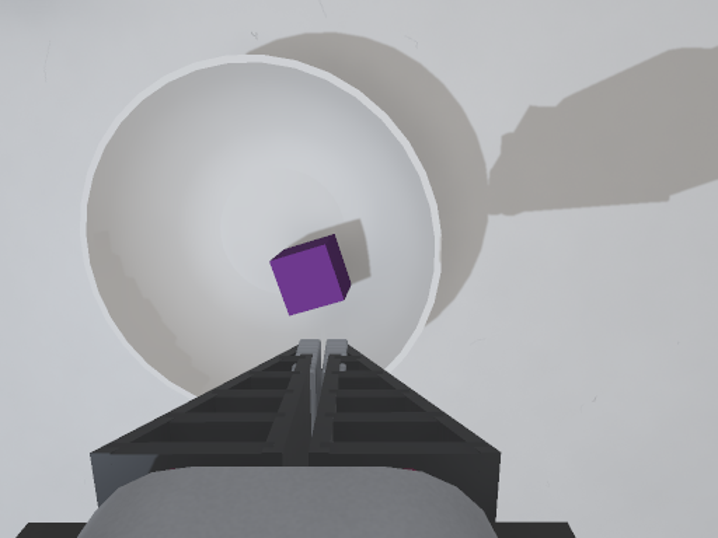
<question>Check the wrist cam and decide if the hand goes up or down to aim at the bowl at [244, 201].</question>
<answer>up</answer>
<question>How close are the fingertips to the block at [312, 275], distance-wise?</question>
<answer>10.4 centimeters</answer>
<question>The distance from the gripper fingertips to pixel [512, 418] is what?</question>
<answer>18.0 centimeters</answer>
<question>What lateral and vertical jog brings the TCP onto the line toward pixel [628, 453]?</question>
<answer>right 15.8 centimeters and down 10.7 centimeters</answer>
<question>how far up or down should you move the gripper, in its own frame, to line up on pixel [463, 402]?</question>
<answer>down 8.2 centimeters</answer>
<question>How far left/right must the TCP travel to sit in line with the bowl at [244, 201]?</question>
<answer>left 5.0 centimeters</answer>
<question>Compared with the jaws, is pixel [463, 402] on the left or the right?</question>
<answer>right</answer>
